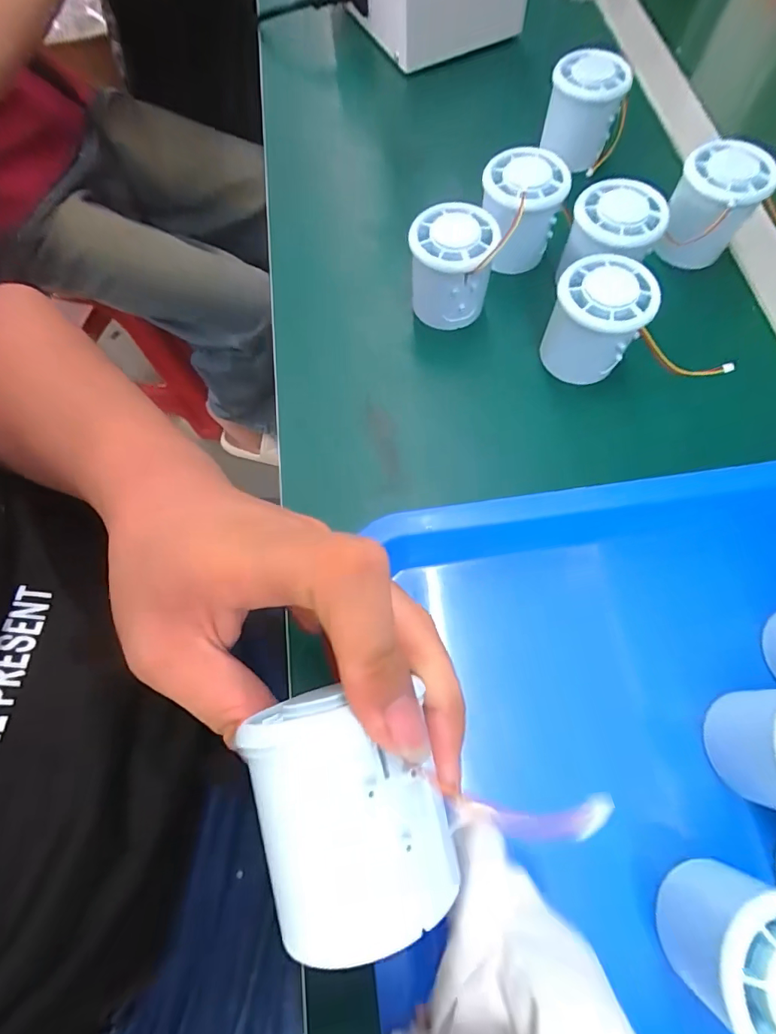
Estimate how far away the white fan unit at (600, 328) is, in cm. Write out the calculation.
Opposite edges: (636, 261), (548, 372)
Actual size ≈ 9.1 cm
Size in the image = √((636 − 548)² + (372 − 261)²) = 142 px
Focal length ≈ 460 px
Depth = focal length × actual size ÷ size in the image = 460 × 9.1 ÷ 142 = 29.5 cm
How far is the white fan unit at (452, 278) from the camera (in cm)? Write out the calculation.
Opposite edges: (453, 202), (453, 331)
Actual size ≈ 8.7 cm
Size in the image = 331 − 202 = 129 px
Depth = focal length × actual size ÷ size in the image = 460 × 8.7 ÷ 129 = 31.0 cm
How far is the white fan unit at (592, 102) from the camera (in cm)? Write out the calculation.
Opposite edges: (621, 56), (570, 172)
Actual size ≈ 10.3 cm
Size in the image = √((621 − 570)² + (172 − 56)²) = 127 px
Depth = focal length × actual size ÷ size in the image = 460 × 10.3 ÷ 127 = 37.3 cm
